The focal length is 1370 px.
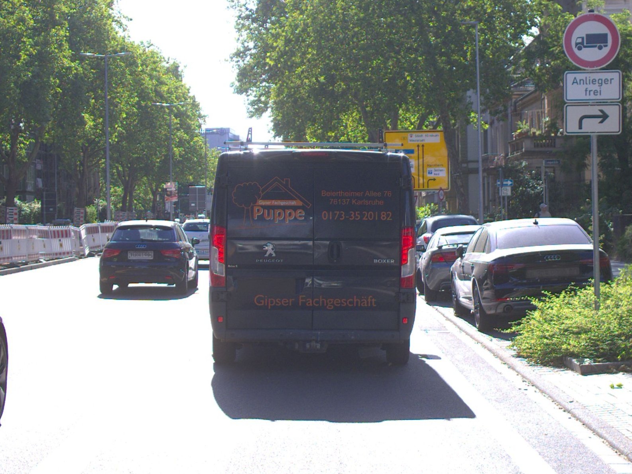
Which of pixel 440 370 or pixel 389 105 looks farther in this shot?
pixel 389 105

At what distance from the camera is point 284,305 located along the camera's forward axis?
12.8m

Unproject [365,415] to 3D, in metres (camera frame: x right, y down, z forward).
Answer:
(0.38, 1.38, 10.64)

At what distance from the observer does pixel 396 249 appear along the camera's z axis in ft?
42.1

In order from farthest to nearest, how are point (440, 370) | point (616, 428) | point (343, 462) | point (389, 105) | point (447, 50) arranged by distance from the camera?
point (389, 105)
point (447, 50)
point (440, 370)
point (616, 428)
point (343, 462)

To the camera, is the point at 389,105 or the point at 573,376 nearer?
the point at 573,376

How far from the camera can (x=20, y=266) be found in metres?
35.4

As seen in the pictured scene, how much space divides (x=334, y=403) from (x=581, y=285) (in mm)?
6719

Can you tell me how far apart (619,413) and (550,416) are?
0.52m

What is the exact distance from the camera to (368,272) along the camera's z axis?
42.3ft

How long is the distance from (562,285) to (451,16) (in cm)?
3684

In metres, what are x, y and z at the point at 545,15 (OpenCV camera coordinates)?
(9.22, -8.82, 54.70)

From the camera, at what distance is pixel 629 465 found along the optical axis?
840 cm

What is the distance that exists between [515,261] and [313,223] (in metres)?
5.14

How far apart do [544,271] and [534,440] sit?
751 centimetres

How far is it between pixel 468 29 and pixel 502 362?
37316 millimetres

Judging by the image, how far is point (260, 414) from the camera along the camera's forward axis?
1068cm

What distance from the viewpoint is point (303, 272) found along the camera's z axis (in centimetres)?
1280

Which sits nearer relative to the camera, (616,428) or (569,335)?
(616,428)

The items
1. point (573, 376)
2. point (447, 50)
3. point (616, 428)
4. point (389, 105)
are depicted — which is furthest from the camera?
point (389, 105)

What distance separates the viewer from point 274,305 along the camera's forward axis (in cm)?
1282

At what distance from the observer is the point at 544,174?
6901cm

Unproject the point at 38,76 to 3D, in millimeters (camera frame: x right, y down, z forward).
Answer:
(-13928, -7980, 68582)
